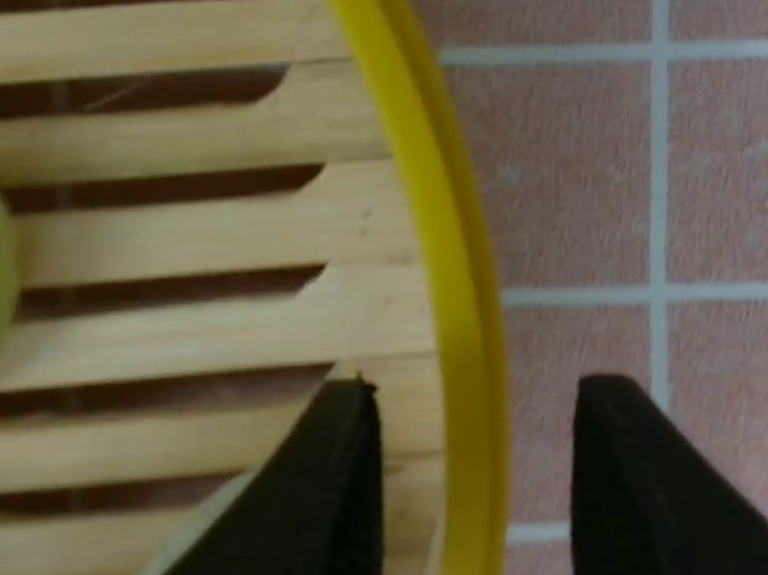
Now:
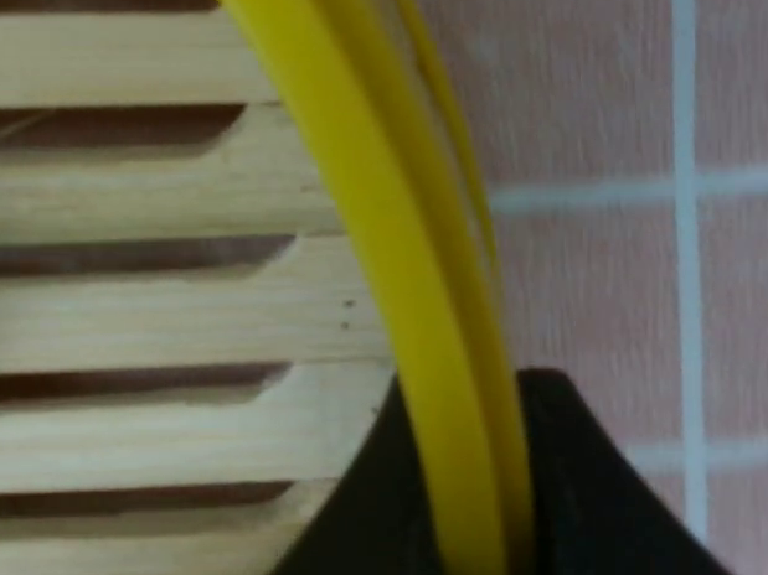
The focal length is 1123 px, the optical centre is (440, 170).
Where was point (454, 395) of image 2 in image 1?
moved
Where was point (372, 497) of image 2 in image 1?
on the gripper
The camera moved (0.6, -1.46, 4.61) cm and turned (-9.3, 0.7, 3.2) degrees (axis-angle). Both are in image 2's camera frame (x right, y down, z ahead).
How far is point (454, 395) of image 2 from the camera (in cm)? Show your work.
In image 1: it moved, so can't triangulate
Estimated depth ≈ 8.2 cm
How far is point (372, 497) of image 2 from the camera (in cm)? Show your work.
In image 1: it moves with the camera, so can't triangulate
Estimated depth ≈ 8.8 cm
